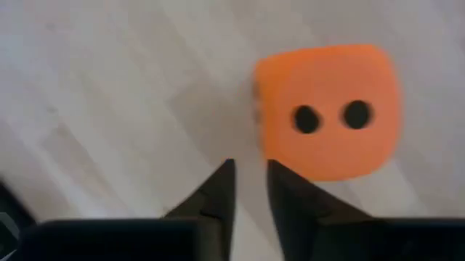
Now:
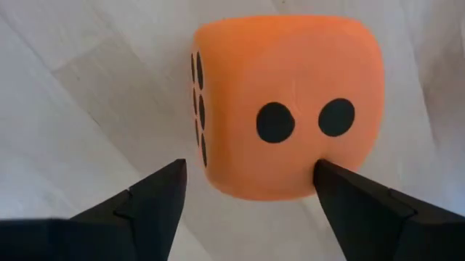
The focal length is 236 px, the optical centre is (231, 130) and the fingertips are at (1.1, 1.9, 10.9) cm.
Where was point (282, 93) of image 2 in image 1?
[309, 98]
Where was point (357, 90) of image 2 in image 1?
[371, 93]
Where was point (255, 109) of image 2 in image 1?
[289, 111]
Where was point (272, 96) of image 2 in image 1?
[302, 101]
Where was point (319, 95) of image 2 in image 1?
[338, 98]
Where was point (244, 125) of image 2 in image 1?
[282, 121]
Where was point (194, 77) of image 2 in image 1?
[254, 97]
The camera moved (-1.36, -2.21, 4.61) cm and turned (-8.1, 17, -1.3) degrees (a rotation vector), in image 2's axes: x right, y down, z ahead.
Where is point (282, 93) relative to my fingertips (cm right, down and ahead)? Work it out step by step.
Same point in image 1: (309, 98)
Lens distortion: small
With the camera's turn undone = (309, 98) rotated by (8.1, -17, 1.3) degrees = (238, 66)
Disparity in x = 238 − 282 = -44 px
Pixels from centre = 238 − 231 = 7 px
Depth = (focal length × move right − pixels from centre × move ahead) ÷ disparity = (236 × (-1.36) − 7 × 4.61) ÷ (-44) = (-320.96 − 32.27) ÷ (-44) = -353.23 ÷ (-44) = 8.0 cm
Right of the camera = (x − centre x) × depth ÷ focal length = (282 − 231) × 8.0 ÷ 236 = 1.7 cm
Down from the camera = (y − centre y) × depth ÷ focal length = (93 − 130) × 8.0 ÷ 236 = -1.3 cm
From the fingertips = (right, down, depth) − fingertips = (1.7, -1.3, 8.0) − (1.1, 1.9, 10.9) = (0.6, -3.2, -2.9) cm
Between the fingers? no
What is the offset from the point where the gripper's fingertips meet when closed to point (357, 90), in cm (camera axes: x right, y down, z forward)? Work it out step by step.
Same point in image 1: (371, 93)
Lens distortion: small
With the camera's turn undone = (371, 93) rotated by (8.1, -17, 1.3) degrees = (292, 66)
Disparity in x = 292 − 357 = -65 px
Pixels from centre = 292 − 231 = 61 px
Depth = (focal length × move right − pixels from centre × move ahead) ÷ disparity = (236 × (-1.36) − 61 × 4.61) ÷ (-65) = (-320.96 − 281.21) ÷ (-65) = -602.17 ÷ (-65) = 9.3 cm
Right of the camera = (x − centre x) × depth ÷ focal length = (357 − 231) × 9.3 ÷ 236 = 5.0 cm
Down from the camera = (y − centre y) × depth ÷ focal length = (90 − 130) × 9.3 ÷ 236 = -1.6 cm
From the fingertips = (right, down, depth) − fingertips = (5.0, -1.6, 9.3) − (1.1, 1.9, 10.9) = (3.9, -3.5, -1.6) cm
Between the fingers? no
